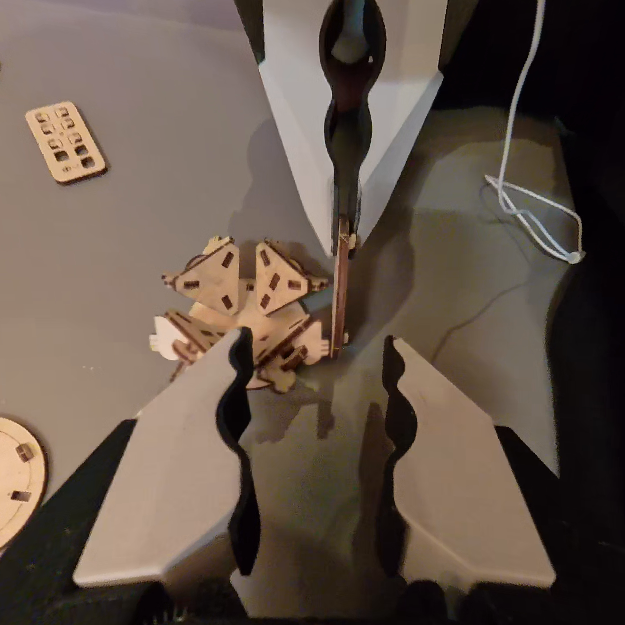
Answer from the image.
Operator: Camera-to-pixel (155, 346) range? In inches, please. Return JSON.
Robot: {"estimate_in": 6.2}
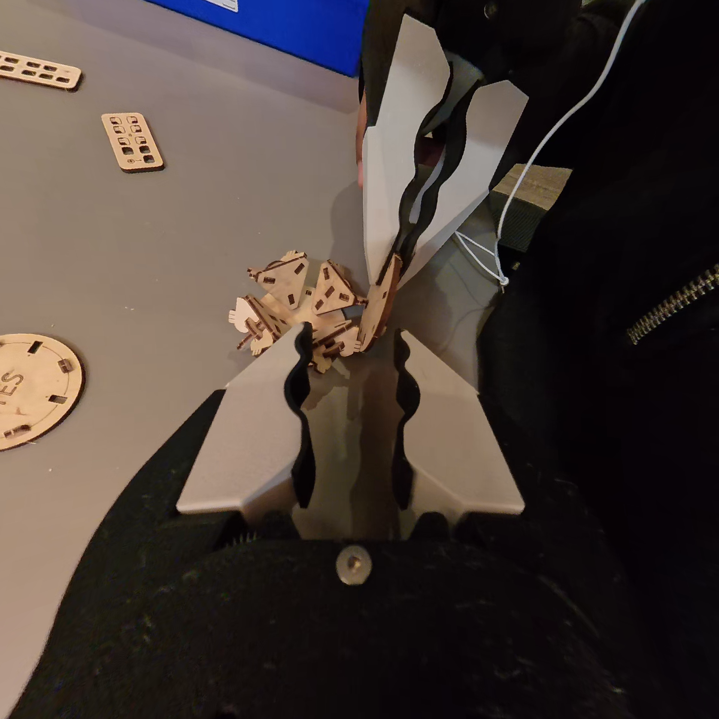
Operator: Camera-to-round wooden disc at (35, 389) range? In inches, please. Return JSON.
Robot: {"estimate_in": 5.2}
